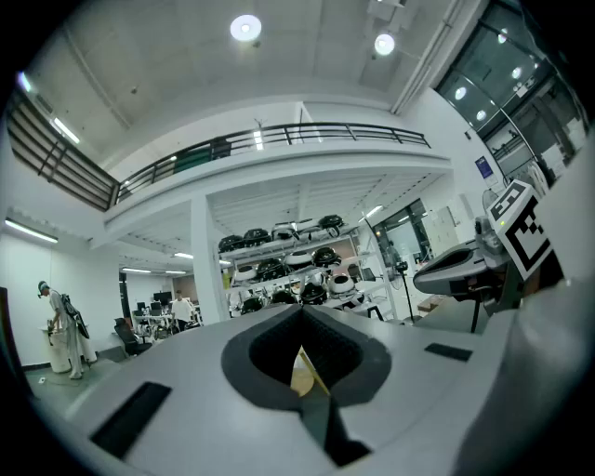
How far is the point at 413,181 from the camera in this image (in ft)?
11.178

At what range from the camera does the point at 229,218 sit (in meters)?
2.851

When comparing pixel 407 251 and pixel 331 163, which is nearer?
pixel 331 163

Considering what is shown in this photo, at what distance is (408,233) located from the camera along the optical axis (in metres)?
4.652

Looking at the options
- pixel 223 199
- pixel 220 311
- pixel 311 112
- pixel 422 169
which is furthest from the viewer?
pixel 311 112

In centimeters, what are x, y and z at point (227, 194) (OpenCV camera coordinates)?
(-95.8, -55.5, 171.7)

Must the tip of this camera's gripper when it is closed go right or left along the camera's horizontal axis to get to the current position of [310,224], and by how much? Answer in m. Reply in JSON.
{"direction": "right", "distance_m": 0.131}

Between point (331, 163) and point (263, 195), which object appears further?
point (263, 195)

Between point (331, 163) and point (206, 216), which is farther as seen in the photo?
point (331, 163)

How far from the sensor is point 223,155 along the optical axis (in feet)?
6.713

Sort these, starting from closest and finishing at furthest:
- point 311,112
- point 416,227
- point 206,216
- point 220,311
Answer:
point 220,311, point 206,216, point 311,112, point 416,227

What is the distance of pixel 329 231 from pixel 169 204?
86.10 inches

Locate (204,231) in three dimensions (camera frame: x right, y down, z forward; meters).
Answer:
(-1.115, -0.062, 1.467)

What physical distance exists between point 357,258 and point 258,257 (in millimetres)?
1429

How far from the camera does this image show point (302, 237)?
158.1cm

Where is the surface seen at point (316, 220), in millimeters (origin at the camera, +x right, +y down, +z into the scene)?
(214, -194, 1728)

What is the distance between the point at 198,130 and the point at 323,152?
125.88 inches

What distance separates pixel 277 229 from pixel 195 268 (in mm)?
1048

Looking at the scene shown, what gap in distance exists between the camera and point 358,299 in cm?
150.7

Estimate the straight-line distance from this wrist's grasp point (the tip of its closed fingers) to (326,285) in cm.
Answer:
178.7

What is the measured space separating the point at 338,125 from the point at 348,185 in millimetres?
1298

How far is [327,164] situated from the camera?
1.837m

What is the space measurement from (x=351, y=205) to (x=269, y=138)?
298.3 centimetres

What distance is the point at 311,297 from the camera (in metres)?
1.542

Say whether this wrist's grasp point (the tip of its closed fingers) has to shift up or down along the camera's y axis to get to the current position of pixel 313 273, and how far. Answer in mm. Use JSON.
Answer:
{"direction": "down", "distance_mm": 362}

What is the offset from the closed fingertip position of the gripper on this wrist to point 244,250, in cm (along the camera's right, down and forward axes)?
(-63.8, 10.9, 143.0)

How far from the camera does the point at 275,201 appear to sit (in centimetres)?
276.3
